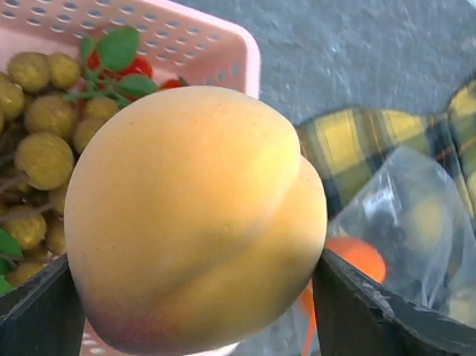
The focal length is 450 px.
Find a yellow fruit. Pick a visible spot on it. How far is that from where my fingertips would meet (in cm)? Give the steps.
Where the fingertips would meet: pixel (199, 256), depth ≈ 14.9 cm
Yellow fruit: pixel (195, 231), depth ≈ 10.9 cm
Forward = object depth − fingertip depth = 10.9 − 14.9 = -4.0 cm
Right of the fingertips ≈ 0.0 cm
Down from the fingertips ≈ -1.1 cm
Distance = √(forward² + right² + down²) = √((-4.0)² + 0.0² + (-1.1)²) = 4.1 cm
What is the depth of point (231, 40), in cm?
28.8
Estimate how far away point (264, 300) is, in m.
0.12
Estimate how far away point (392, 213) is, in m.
0.45
